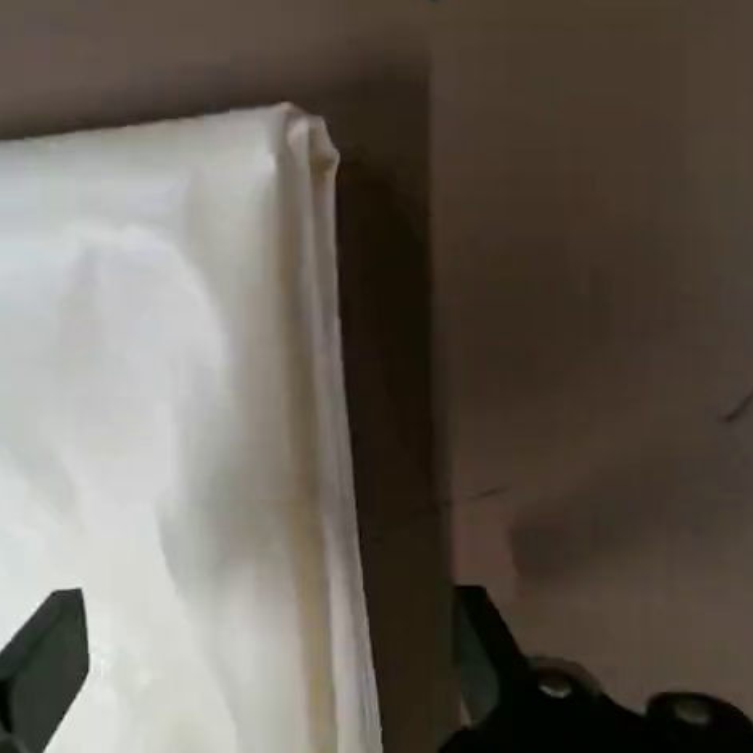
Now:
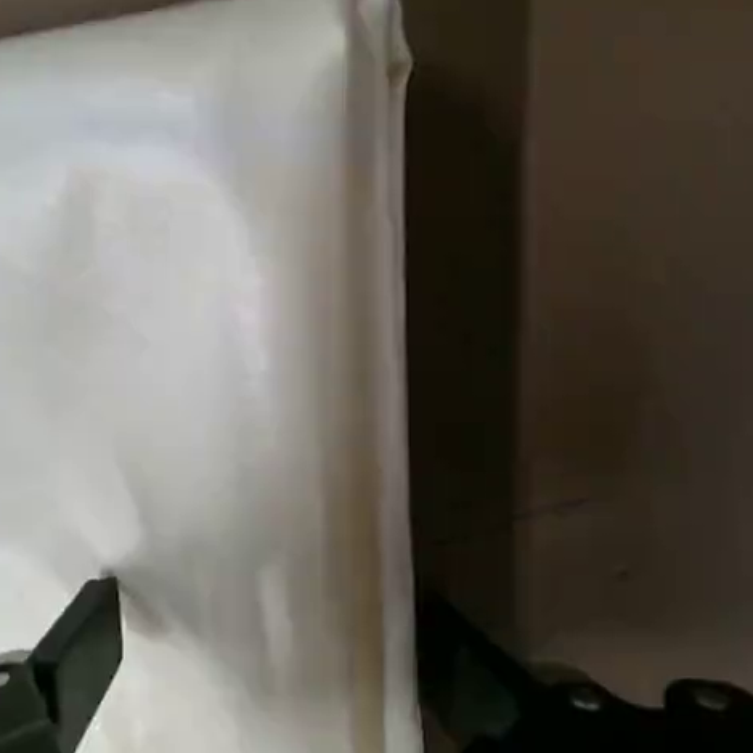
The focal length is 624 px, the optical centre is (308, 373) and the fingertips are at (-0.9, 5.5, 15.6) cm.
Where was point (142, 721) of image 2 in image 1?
[145, 670]
